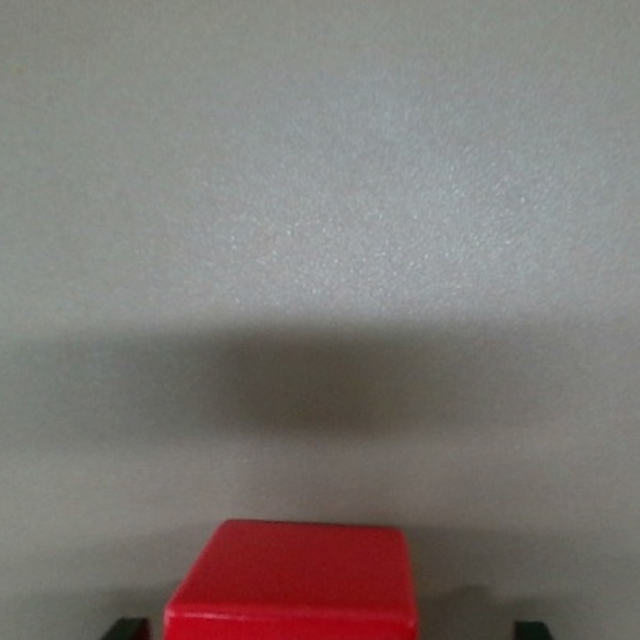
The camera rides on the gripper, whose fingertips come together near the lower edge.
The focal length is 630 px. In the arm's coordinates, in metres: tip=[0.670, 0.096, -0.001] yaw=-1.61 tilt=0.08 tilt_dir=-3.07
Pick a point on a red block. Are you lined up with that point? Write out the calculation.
Red block: pixel (293, 622)
Going straight down, the gripper lands at: (333, 636)
Error right in the image ~ -0.004 m
Error up in the image ~ 0.027 m
Image right, in the arm's axes = (cos(yaw), sin(yaw)) = (cos(-1.61), sin(-1.61)) = (-0.039, -0.999)
Image up, in the arm's axes = (-sin(yaw), cos(yaw)) = (0.999, -0.039)
Move = error right * image right + error up * image up = -0.004 * (-0.039, -0.999) + 0.027 * (0.999, -0.039) = (0.027, 0.003) m
Target = tip + move = (0.670, 0.096) + (0.027, 0.003) = (0.697, 0.099) m
Distance to move = sqrt(0.027**2 + 0.003**2) = 0.027 m
Lined up (within 0.02 m)? 0.027 >= 0.02, so no
